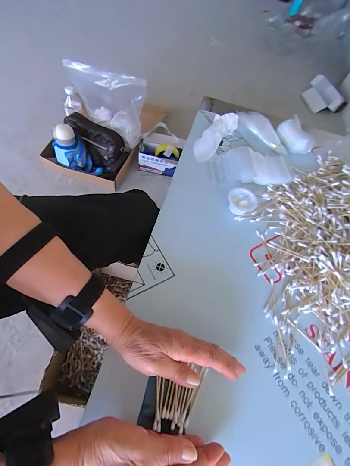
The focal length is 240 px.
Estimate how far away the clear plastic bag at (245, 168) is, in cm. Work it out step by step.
Endpoints: (209, 163), (288, 168)
True span ≈ 16.7 cm
Span in the image = √((288 − 209)² + (168 − 163)²) = 79 px
Distance from the camera = focal length × true span / span in the image = 240 × 16.7 / 79 = 50.7 cm
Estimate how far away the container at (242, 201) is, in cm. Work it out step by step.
Endpoints: (228, 201), (257, 201)
True span ≈ 5.6 cm
Span in the image = 257 − 228 = 29 px
Distance from the camera = focal length × true span / span in the image = 240 × 5.6 / 29 = 46.3 cm
